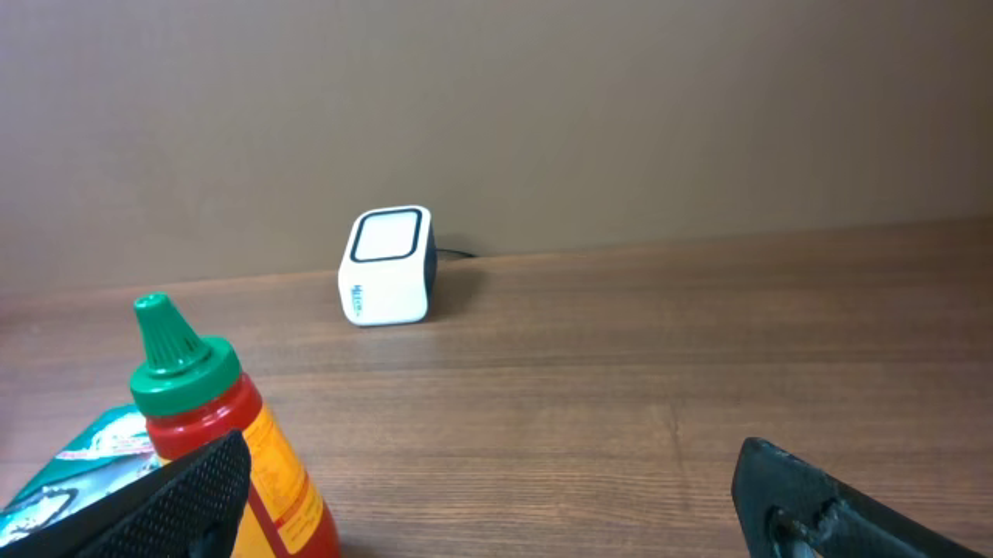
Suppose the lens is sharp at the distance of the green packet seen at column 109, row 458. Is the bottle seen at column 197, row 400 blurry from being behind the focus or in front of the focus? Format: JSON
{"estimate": "in front of the focus"}
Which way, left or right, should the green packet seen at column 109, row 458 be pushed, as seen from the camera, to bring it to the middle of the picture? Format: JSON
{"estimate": "right"}
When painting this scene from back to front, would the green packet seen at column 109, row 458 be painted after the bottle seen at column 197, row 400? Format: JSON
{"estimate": "no"}
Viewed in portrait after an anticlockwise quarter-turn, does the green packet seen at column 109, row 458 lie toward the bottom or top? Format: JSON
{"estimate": "bottom"}
